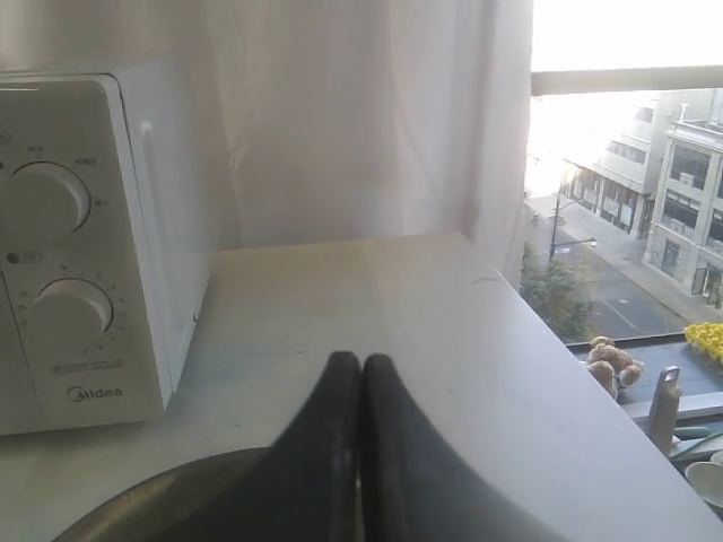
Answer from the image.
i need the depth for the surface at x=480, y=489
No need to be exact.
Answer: 71mm
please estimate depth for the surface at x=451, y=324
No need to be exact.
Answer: 582mm
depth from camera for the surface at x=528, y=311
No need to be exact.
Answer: 608mm
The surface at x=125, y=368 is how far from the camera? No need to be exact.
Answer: 389mm
